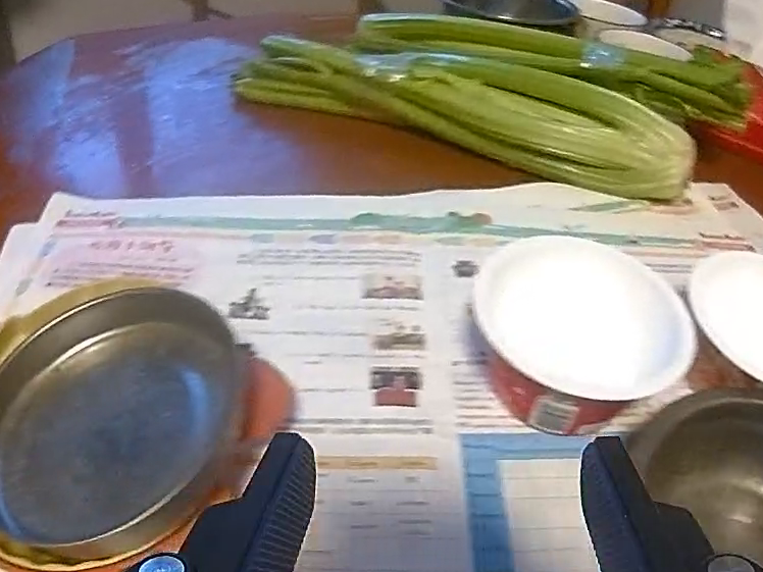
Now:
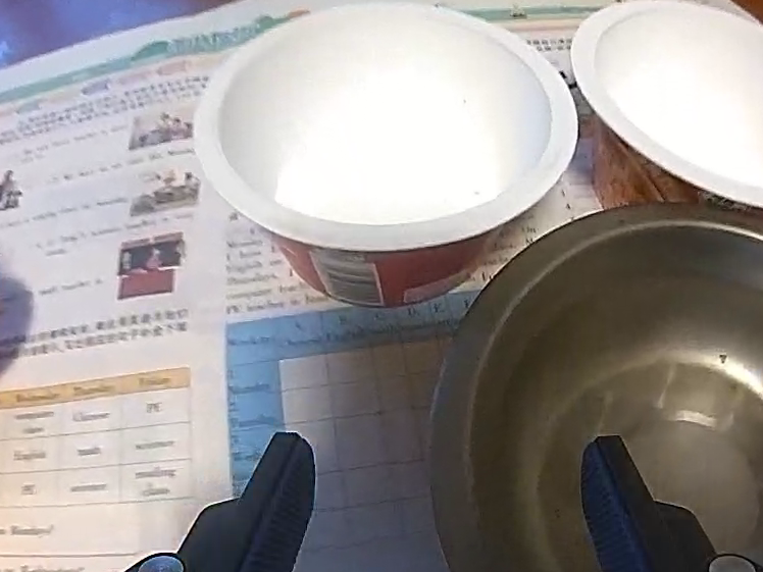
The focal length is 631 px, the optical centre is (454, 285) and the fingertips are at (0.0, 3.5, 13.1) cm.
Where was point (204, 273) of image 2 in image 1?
[439, 398]
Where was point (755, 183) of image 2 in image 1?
out of view
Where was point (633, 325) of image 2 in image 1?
[709, 459]
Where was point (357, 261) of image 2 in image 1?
[567, 402]
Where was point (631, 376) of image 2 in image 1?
[705, 490]
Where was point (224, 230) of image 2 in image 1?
[449, 372]
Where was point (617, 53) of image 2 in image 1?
[714, 290]
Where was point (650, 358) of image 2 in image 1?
[716, 480]
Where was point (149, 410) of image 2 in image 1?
[406, 481]
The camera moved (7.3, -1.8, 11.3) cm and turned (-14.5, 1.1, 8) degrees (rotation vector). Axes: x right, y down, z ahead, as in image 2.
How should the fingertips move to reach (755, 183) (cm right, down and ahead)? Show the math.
In image 1: out of view, so can't triangulate
Depth by eye ≈ 23.5 cm
Right of the camera ≈ 12.3 cm
Down from the camera ≈ -4.2 cm
From the fingertips = (right, down, depth) - fingertips = (12.3, -4.2, 23.5) - (0.0, 3.5, 13.1) = (12.3, -7.7, 10.4) cm
Between the fingers? no
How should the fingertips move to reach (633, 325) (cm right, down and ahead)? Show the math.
In image 1: (709, 459)
Lens distortion: too large to triangulate
Depth by eye ≈ 17.4 cm
Right of the camera ≈ 5.1 cm
Down from the camera ≈ 1.1 cm
From the fingertips = (right, down, depth) - fingertips = (5.1, 1.1, 17.4) - (0.0, 3.5, 13.1) = (5.1, -2.4, 4.3) cm
Between the fingers? no
